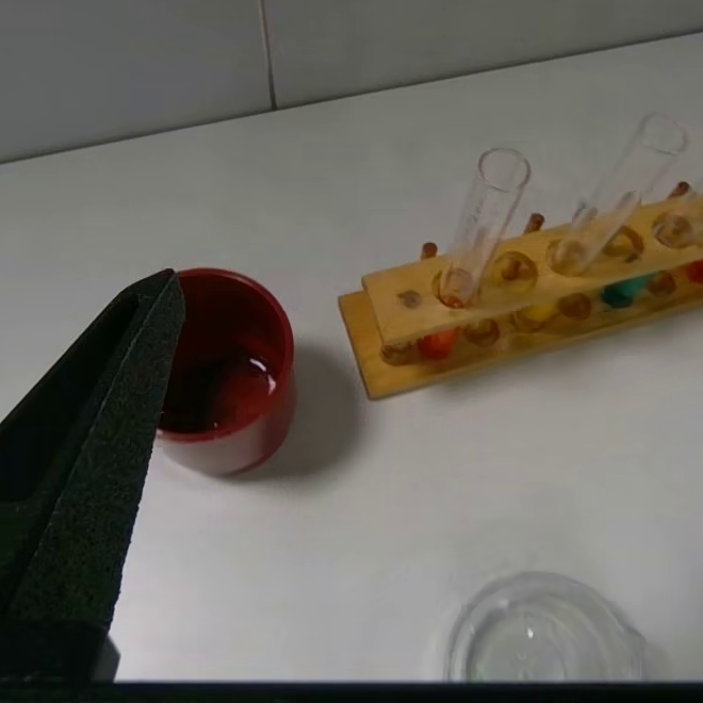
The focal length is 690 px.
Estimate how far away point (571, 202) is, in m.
0.463
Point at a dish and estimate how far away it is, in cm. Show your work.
Position in the image: (541, 643)
Edge pixels: (452, 626), (633, 626)
Size in pixels = 633 - 452 = 181 px
Physical size ≈ 9.3 cm
Depth = focal length * physical size / size in pixels = 690 * 9.3 / 181 = 35.5 cm
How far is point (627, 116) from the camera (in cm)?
50.0
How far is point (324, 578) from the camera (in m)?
0.350
